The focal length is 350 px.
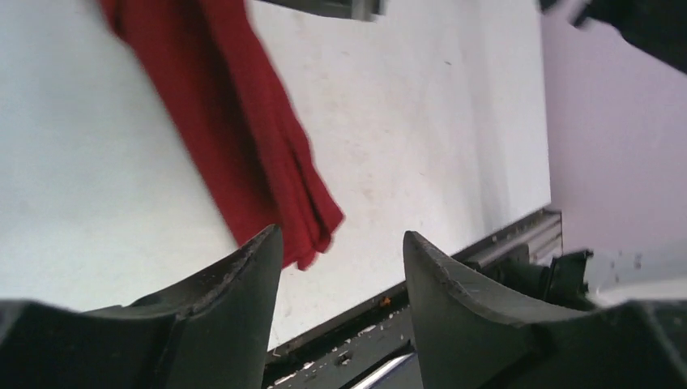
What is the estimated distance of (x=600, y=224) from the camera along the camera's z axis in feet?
2.313

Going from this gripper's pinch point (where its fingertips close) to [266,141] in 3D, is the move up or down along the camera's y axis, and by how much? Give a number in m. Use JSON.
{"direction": "up", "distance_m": 0.058}

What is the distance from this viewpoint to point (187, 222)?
0.234 meters

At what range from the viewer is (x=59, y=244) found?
18.8 centimetres

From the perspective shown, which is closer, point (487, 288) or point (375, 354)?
point (487, 288)

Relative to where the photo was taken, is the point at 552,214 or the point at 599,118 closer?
the point at 599,118

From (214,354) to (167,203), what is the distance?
17.8cm

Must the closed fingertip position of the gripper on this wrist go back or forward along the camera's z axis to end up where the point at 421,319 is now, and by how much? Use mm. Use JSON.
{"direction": "back", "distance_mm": 36}

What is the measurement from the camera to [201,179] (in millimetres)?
240

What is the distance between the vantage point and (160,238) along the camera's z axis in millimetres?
222

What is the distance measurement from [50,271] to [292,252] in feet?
0.491

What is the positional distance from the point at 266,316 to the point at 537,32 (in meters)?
0.769

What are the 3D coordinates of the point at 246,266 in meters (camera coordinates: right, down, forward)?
(-0.028, 0.020, 0.100)

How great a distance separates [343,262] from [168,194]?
0.167 metres

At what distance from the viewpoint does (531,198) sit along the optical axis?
0.651m

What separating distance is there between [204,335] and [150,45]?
0.688ft

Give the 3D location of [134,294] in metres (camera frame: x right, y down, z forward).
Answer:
(-0.130, 0.061, 0.213)

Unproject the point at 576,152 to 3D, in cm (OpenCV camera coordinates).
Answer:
(47.6, -9.0, 71.1)

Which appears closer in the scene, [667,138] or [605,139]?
[667,138]

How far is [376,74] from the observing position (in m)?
0.360

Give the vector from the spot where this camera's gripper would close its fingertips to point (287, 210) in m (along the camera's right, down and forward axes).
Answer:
(-0.043, -0.007, 0.121)

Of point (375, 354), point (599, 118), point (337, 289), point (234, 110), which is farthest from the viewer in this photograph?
point (599, 118)

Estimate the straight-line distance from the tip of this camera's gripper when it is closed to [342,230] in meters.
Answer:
0.179

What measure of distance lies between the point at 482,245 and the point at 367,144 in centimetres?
28.0

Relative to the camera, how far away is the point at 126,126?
209 millimetres

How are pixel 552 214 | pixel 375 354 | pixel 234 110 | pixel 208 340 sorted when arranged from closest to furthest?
pixel 208 340
pixel 234 110
pixel 375 354
pixel 552 214

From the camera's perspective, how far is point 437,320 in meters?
0.095
